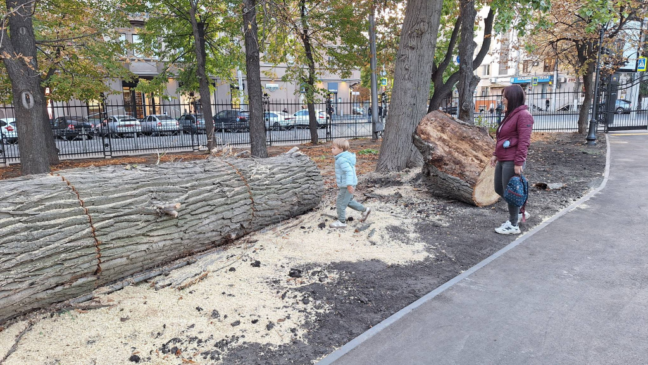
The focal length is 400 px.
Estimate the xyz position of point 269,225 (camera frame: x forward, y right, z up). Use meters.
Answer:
(5.45, -0.74, -0.58)

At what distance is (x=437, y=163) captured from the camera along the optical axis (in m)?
6.23

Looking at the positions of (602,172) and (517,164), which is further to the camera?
(602,172)

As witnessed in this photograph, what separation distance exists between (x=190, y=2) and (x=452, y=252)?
479 inches

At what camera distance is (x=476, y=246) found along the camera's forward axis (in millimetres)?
4793

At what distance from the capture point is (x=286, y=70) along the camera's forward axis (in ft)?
53.4

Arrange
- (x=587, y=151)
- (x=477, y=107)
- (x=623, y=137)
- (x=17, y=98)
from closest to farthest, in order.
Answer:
(x=17, y=98)
(x=587, y=151)
(x=623, y=137)
(x=477, y=107)

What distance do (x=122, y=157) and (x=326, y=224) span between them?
12835 millimetres

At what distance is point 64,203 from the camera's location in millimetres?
3494

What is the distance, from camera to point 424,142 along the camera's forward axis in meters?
6.37

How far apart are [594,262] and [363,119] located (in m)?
19.2

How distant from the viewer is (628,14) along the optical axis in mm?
14578

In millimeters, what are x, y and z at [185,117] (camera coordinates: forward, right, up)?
(21922, -7540, 3521)

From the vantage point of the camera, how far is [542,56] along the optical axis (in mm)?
18156

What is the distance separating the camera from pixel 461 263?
4.33m

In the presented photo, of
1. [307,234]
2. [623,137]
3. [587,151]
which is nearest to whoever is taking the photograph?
[307,234]

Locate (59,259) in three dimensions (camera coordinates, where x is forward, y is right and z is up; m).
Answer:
(3.36, -2.20, -0.64)

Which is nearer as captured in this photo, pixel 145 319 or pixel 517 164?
pixel 145 319

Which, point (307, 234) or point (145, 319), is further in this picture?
point (307, 234)

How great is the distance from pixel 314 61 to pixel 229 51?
3.61 meters

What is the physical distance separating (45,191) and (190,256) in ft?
5.06

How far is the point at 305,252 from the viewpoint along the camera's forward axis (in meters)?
4.60

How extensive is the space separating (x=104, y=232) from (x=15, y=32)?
7514 millimetres
